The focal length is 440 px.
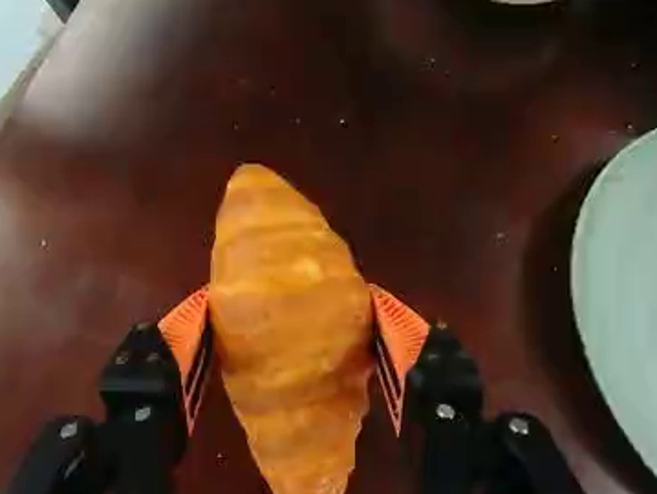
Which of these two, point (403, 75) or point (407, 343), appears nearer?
point (407, 343)

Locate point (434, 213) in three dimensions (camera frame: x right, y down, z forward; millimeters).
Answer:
(64, -21, 275)

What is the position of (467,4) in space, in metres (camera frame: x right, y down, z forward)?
(0.101, -0.178, 0.326)

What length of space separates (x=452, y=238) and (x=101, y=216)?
211 mm

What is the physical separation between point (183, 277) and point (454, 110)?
205 millimetres

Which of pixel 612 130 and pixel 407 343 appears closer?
pixel 407 343

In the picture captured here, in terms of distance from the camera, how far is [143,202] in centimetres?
25.6

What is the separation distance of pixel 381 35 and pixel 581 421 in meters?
0.27

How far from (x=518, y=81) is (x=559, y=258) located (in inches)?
4.99

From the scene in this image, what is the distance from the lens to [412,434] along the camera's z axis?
13.6 cm

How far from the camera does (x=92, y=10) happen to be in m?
0.29

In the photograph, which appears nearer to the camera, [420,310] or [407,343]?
[407,343]

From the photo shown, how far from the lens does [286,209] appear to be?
0.593ft

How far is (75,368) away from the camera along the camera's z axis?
225mm

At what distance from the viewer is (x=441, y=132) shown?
292mm

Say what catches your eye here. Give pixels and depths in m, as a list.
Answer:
- green plate [617, 257]: 0.268 m
- counter [456, 92]: 0.302 m
- croissant [291, 385]: 0.155 m

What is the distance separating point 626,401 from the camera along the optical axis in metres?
0.24

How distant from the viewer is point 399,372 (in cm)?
14.9
